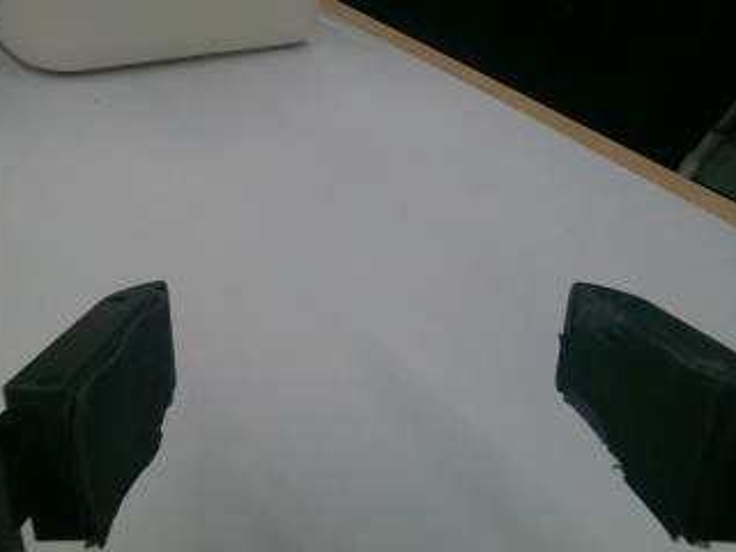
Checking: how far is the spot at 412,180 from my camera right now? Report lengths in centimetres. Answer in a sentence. The spot at 412,180 has a depth from the camera of 30.3cm.
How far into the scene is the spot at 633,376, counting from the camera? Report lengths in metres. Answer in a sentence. The range from the camera to the spot at 633,376 is 0.082m.
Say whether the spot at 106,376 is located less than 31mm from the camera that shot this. no
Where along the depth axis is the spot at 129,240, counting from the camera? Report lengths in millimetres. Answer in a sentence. From the viewpoint of this photo, the spot at 129,240 is 209mm away.
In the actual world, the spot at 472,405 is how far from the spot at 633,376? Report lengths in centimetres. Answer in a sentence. The estimated distance from the spot at 633,376 to the spot at 472,405 is 11.5cm.
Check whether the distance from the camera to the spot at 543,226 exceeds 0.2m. yes
